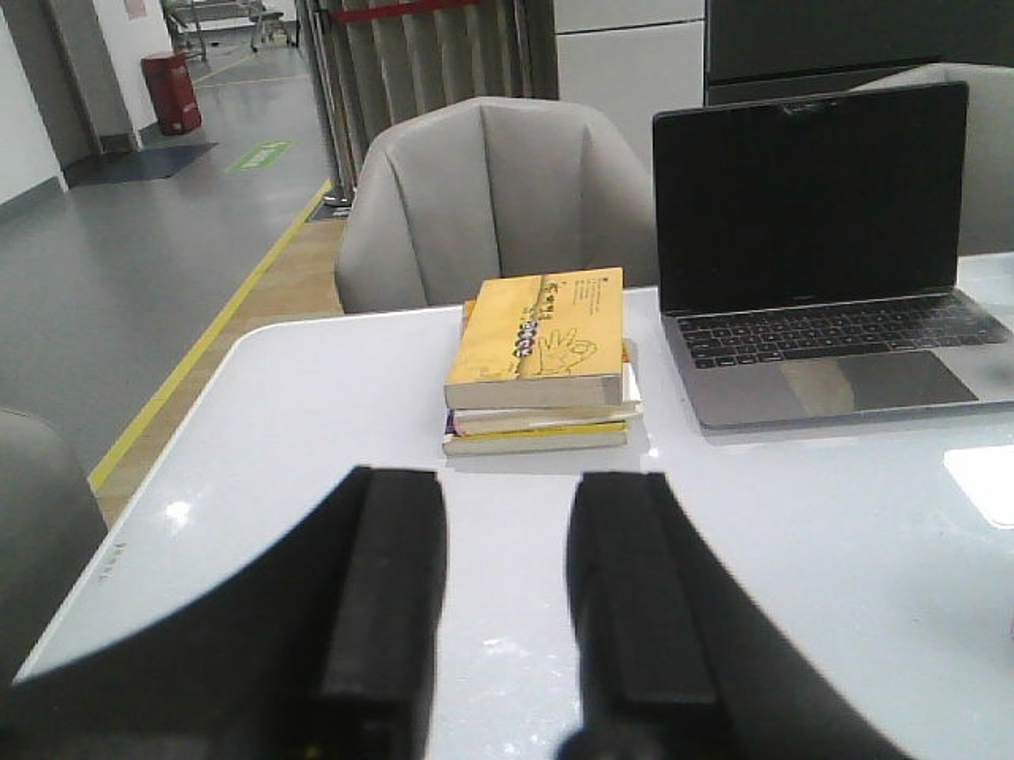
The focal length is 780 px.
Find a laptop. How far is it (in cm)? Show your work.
Position in the image: (808, 212)
Edges: (661, 278), (955, 243)
Apparent span = √((955 − 661)² + (278 − 243)²) = 296 px
Real span ≈ 29.4 cm
Depth = focal length × real span / apparent span = 780 × 29.4 / 296 = 77.5 cm
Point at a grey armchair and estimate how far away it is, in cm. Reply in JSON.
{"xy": [484, 189], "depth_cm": 115.4}
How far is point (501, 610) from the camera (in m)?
0.501
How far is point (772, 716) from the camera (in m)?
0.067
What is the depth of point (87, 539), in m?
0.772
